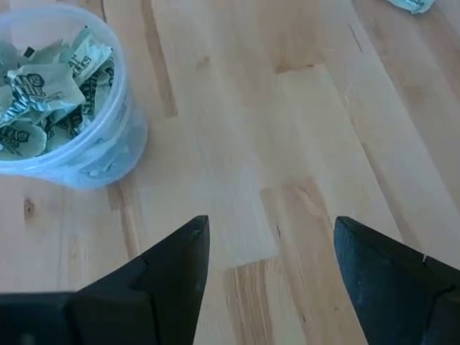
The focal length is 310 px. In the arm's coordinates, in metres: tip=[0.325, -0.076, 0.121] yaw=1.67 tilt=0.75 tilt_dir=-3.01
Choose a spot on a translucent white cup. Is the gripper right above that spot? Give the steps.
Translucent white cup: pixel (99, 157)
Where the gripper would land: (266, 267)
Gap right in the image ≈ -0.098 m
Gap up in the image ≈ 0.056 m
Image right, in the arm's axes = (cos(yaw), sin(yaw)) = (cos(1.67), sin(1.67)) = (-0.099, 0.995)
Image up, in the arm's axes = (-sin(yaw), cos(yaw)) = (-0.995, -0.099)
Move = gap right * image right + gap up * image up = -0.098 * (-0.099, 0.995) + 0.056 * (-0.995, -0.099) = (-0.046, -0.103) m
Goal = tip + move = (0.325, -0.076) + (-0.046, -0.103) = (0.279, -0.179) m
Length of the move = sqrt((-0.046)^2 + (-0.103)^2) = 0.113 m
Lined up (within 0.02 m)? 0.113 >= 0.02, so no
